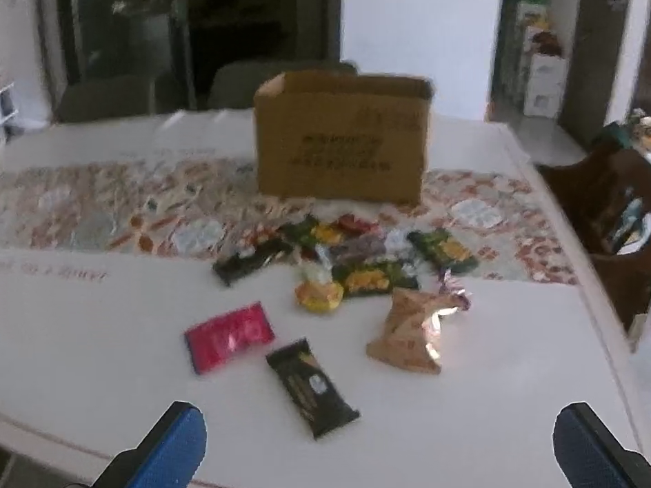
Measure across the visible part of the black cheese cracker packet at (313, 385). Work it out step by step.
Physical size ~ 3.3 cm
Endpoints: (292, 399), (327, 377)
Apparent size = sqrt((327 - 292)**2 + (399 - 377)**2) = 41 px
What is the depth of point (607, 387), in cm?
33.8
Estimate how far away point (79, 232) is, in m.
0.50
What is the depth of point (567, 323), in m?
0.40
